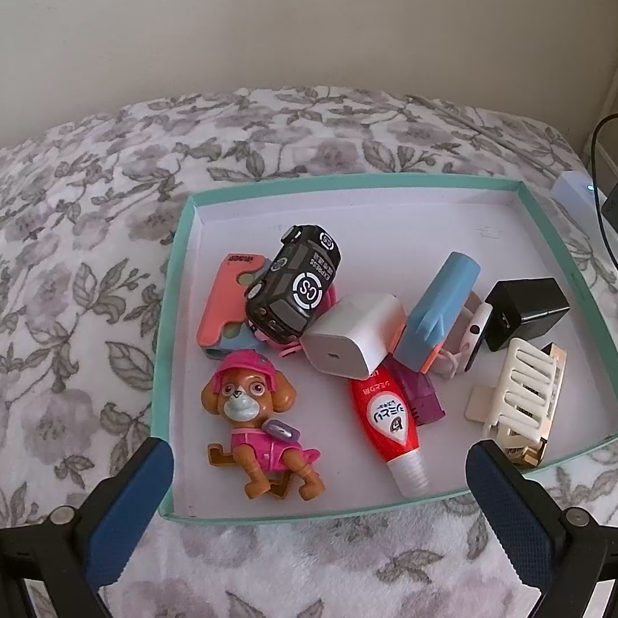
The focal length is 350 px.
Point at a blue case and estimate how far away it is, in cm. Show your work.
Position in the image: (442, 312)
Endpoints: (418, 301), (455, 321)
Span in pixels = sqrt((455 - 418)^2 + (321 - 301)^2) = 42 px
Real span: about 1.9 cm
Distance = focal length * real span / span in pixels = 350 * 1.9 / 42 = 15.8 cm
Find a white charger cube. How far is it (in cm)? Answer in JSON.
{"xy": [356, 344], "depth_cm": 16.2}
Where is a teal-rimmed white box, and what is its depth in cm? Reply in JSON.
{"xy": [173, 301], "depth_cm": 21.1}
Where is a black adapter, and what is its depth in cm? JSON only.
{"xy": [528, 315], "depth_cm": 17.6}
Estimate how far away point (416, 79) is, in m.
0.410
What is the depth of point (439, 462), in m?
0.180
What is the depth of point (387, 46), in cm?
37.2
